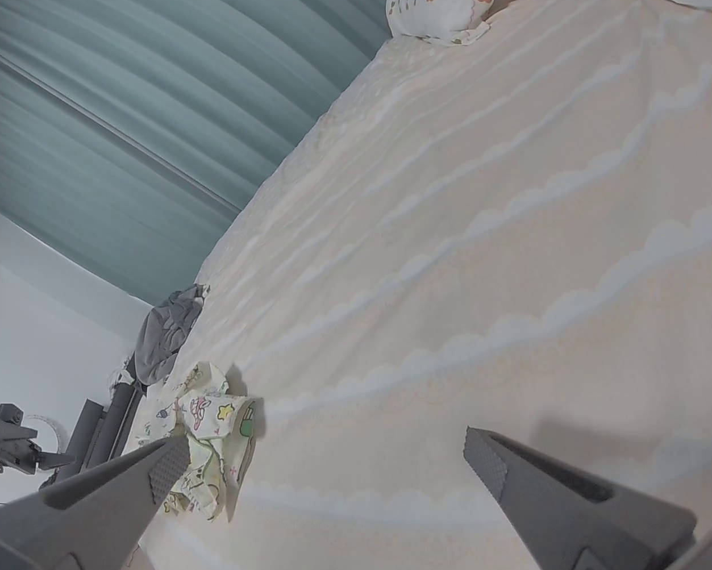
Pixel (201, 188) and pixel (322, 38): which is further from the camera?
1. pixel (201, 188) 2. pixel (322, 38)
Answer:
1.
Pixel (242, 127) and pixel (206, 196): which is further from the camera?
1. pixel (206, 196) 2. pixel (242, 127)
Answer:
1.
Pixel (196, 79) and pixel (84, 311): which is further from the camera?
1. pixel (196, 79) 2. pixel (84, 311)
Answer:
2.
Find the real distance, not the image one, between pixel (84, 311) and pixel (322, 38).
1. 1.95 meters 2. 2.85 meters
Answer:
2.
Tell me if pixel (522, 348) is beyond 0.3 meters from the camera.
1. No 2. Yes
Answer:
1.
